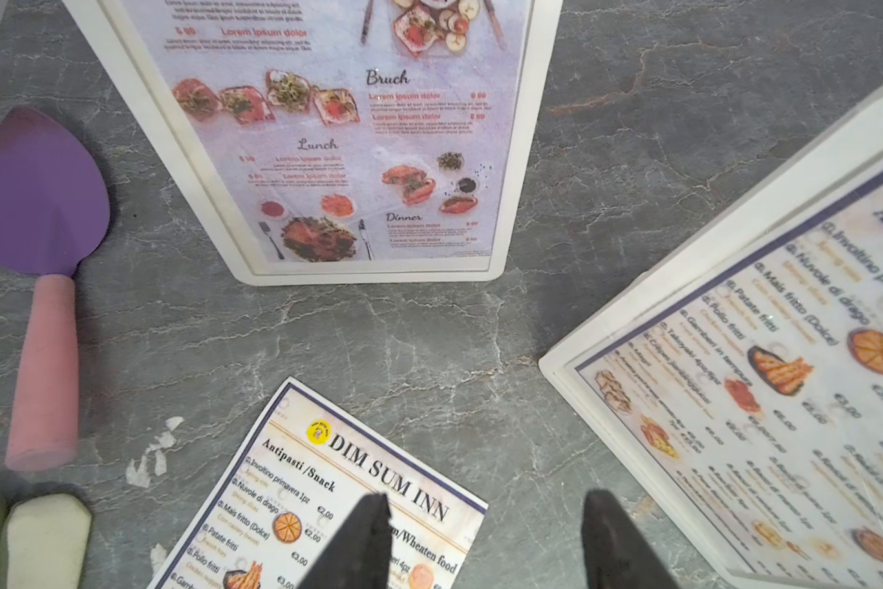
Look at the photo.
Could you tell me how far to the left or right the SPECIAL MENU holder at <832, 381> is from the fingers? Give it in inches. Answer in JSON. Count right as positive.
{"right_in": 5.0}
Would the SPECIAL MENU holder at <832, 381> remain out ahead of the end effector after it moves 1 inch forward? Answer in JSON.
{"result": true}
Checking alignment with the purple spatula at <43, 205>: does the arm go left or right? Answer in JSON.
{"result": "left"}
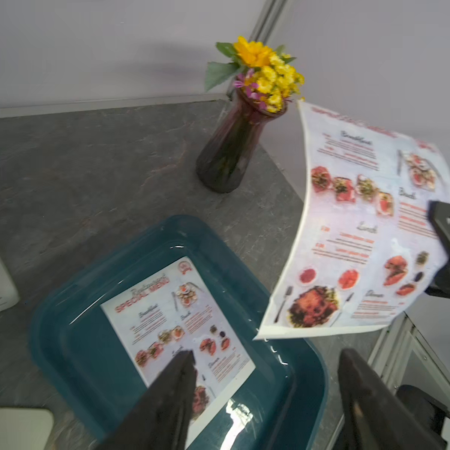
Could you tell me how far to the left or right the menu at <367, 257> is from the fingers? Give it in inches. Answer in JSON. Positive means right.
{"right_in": 2.9}
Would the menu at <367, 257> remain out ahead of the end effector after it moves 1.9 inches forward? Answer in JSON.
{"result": true}
